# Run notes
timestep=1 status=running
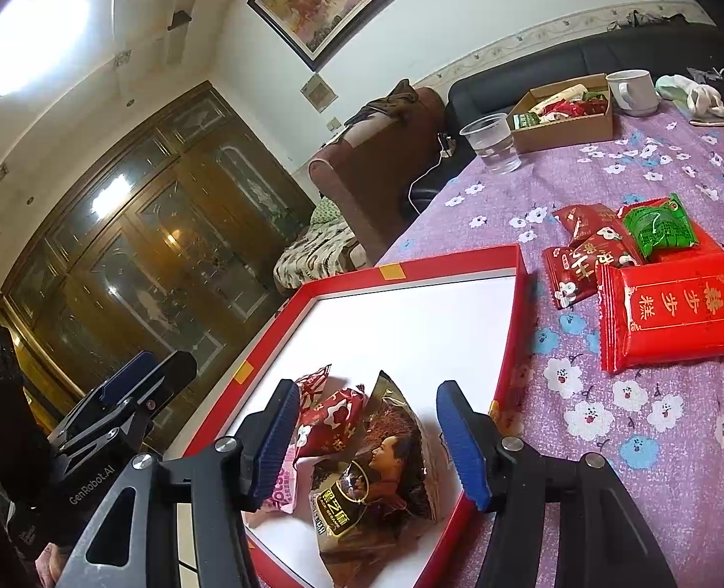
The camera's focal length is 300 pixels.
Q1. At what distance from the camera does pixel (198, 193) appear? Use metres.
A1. 2.606 m

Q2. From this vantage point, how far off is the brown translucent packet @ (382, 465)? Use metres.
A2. 0.118 m

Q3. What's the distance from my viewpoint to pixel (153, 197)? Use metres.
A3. 2.336 m

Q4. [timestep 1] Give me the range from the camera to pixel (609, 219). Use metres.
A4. 0.162 m

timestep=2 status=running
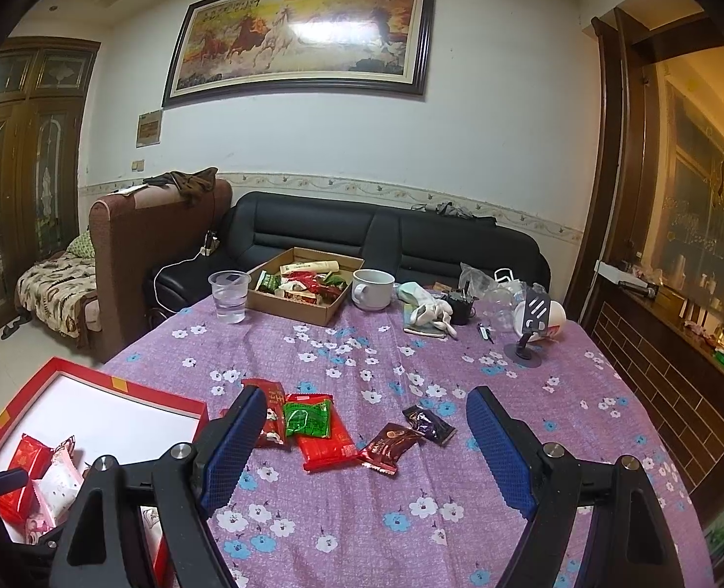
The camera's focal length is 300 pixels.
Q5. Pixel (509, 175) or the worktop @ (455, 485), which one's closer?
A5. The worktop @ (455, 485)

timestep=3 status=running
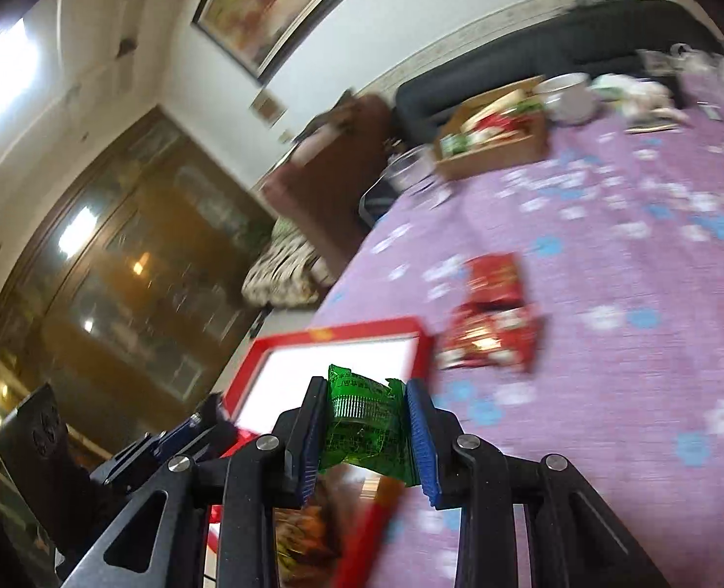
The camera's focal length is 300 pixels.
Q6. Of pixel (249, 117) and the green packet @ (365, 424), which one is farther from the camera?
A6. Pixel (249, 117)

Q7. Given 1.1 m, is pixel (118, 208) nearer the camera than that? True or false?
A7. False

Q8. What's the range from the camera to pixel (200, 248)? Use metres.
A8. 2.756 m

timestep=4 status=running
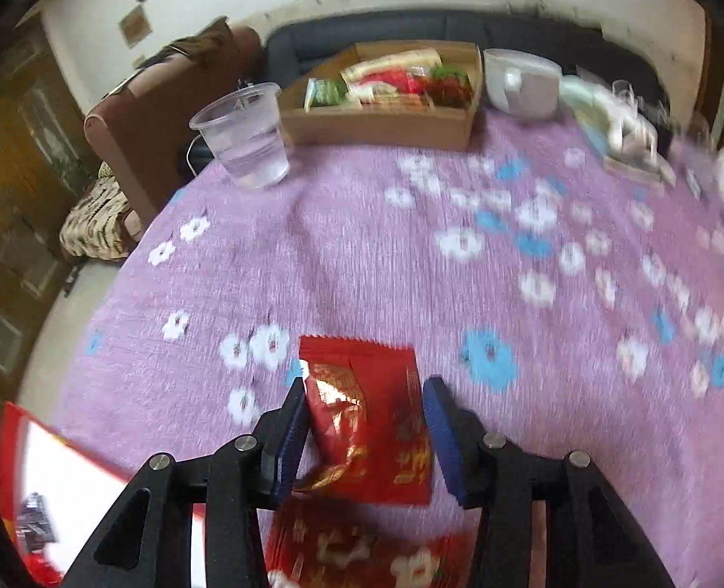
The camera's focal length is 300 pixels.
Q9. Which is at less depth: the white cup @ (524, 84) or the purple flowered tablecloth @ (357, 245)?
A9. The purple flowered tablecloth

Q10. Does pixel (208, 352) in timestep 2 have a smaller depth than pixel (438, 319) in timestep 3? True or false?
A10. False

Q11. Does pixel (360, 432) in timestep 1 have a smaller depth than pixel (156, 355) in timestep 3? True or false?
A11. True

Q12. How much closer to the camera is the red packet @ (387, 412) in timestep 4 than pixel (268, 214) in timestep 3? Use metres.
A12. 3.147 m

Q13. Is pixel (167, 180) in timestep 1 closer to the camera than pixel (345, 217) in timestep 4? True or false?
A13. False

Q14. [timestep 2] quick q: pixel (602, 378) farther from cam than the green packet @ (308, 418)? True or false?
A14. True

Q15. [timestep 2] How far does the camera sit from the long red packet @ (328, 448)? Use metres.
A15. 0.267 m

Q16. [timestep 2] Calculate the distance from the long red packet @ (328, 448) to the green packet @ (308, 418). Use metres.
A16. 0.038 m

